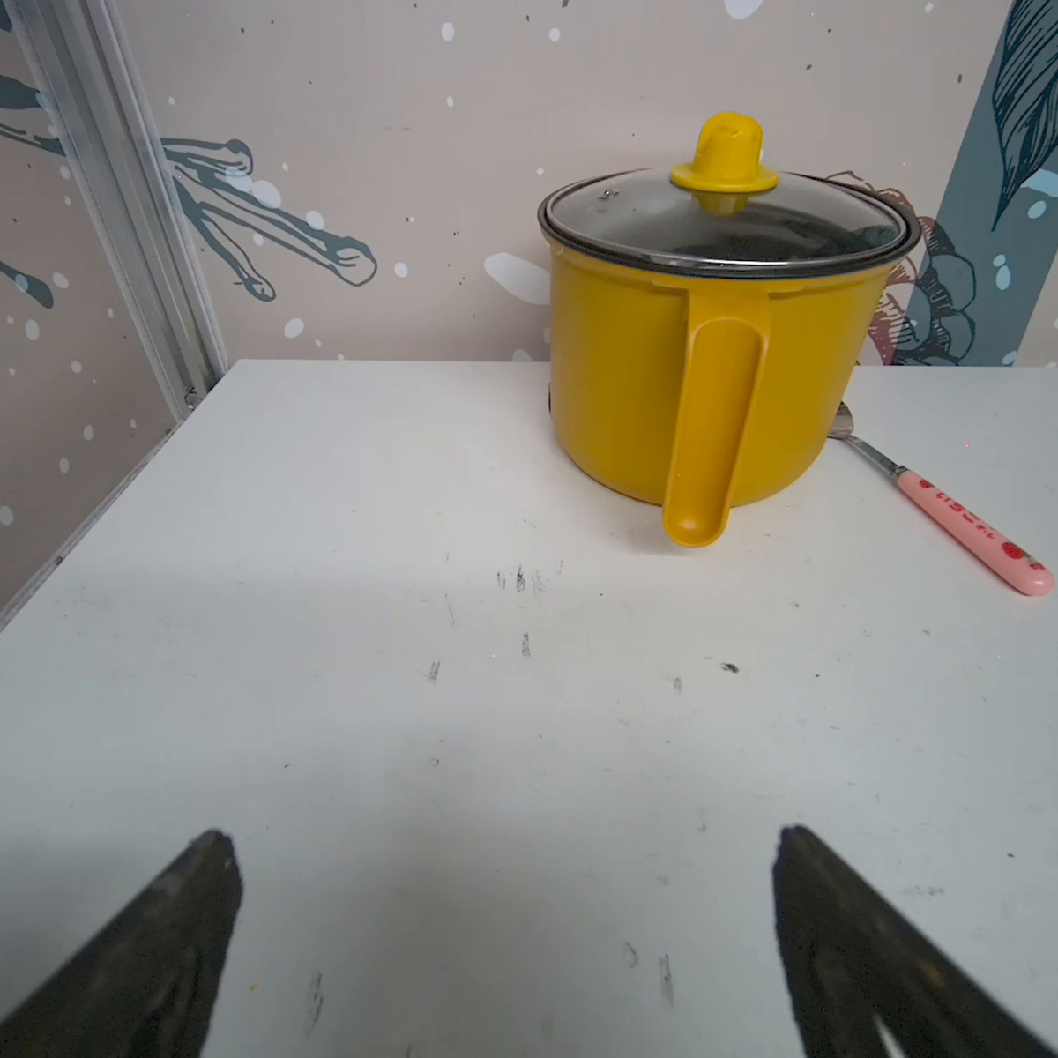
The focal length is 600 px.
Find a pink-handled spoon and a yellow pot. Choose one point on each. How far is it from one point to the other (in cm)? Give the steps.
Pink-handled spoon: pixel (994, 548), depth ≈ 27.4 cm
Yellow pot: pixel (718, 270), depth ≈ 22.8 cm
Offset across the image ≈ 17.7 cm
Depth offset = 27.4 - 22.8 = 4.6 cm
Distance = sqrt(offset across the image^2 + depth offset^2) = sqrt(17.7^2 + 4.6^2) = 18.3 cm
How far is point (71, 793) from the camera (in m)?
0.213
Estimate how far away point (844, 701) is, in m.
0.230
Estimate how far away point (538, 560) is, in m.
0.293
